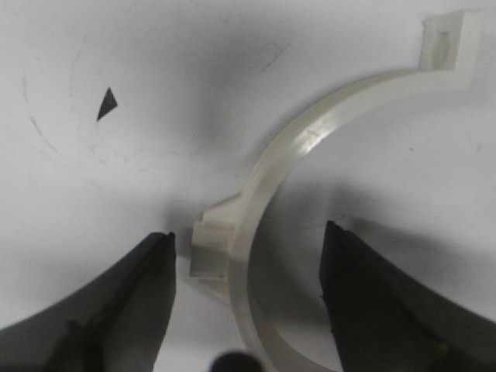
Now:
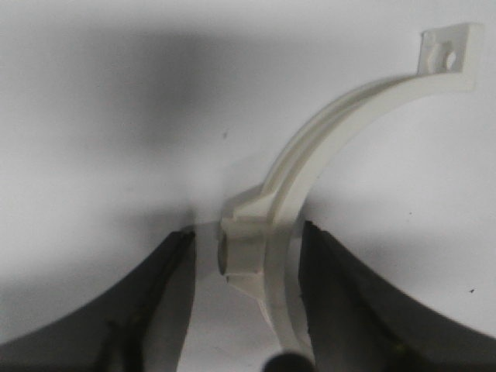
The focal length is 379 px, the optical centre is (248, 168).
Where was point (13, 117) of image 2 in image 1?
out of view
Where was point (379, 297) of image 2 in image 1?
on the gripper
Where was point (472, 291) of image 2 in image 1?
out of view
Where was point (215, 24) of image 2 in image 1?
out of view
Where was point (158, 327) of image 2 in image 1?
on the gripper
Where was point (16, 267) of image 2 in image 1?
out of view
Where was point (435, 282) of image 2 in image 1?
out of view
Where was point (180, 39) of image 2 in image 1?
out of view
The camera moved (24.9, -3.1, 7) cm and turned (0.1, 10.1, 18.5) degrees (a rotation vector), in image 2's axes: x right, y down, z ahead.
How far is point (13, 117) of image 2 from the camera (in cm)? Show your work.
Match in image 1: out of view, so can't triangulate
Depth: about 10.7 cm
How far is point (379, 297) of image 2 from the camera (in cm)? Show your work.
Match in image 1: it moves with the camera, so can't triangulate
Depth: about 8.0 cm
